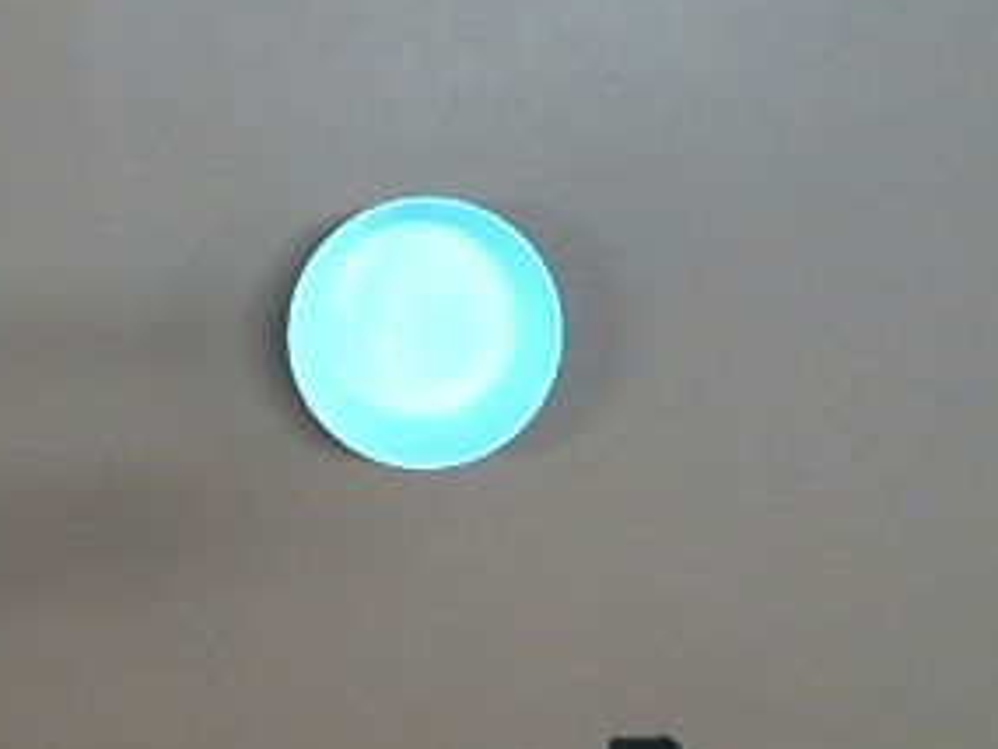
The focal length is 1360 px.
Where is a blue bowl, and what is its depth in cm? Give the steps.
Pixel: (425, 309)
Opposite edges: (288, 332), (562, 332)
Size in the image = 562 − 288 = 274 px
Actual size ≈ 12.2 cm
Depth = focal length × actual size ÷ size in the image = 1360 × 12.2 ÷ 274 = 60.6 cm
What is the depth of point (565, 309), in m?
0.64
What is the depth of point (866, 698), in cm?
65.1
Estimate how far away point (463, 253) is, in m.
0.62
